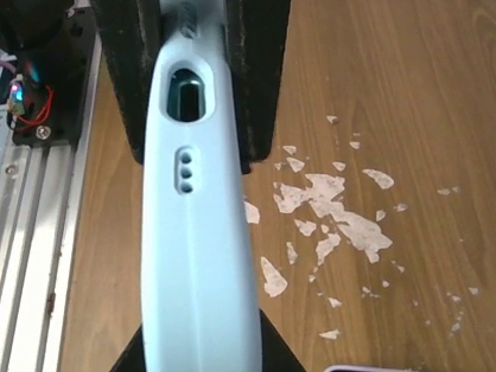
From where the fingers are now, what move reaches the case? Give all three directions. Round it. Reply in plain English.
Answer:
0 centimetres left, 4 centimetres up and 3 centimetres back in the hand's frame.
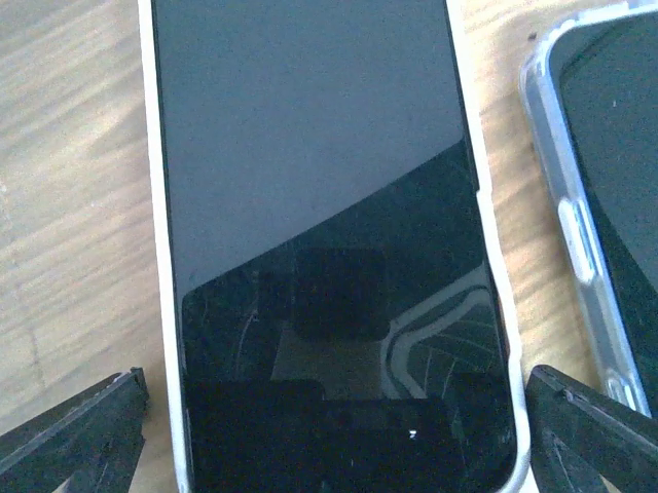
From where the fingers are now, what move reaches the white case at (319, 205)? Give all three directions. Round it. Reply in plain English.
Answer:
0 centimetres left, 4 centimetres up and 2 centimetres forward in the hand's frame.
